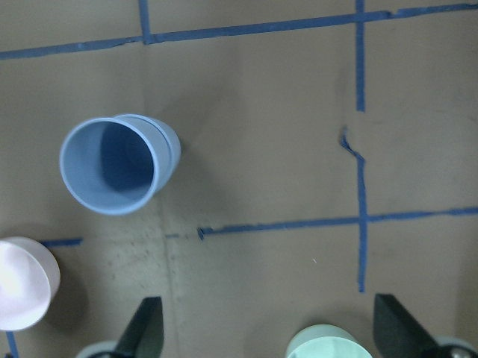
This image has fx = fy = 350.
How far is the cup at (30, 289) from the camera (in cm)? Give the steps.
Real size ≈ 10.7 cm
Edge pixels: (30, 239), (30, 326)
Apparent size = 326 − 239 = 87 px
Depth = focal length × real size ÷ apparent size = 350 × 10.7 ÷ 87 = 43.0 cm
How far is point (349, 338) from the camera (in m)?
0.425
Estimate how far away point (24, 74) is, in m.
0.406
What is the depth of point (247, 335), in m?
0.466
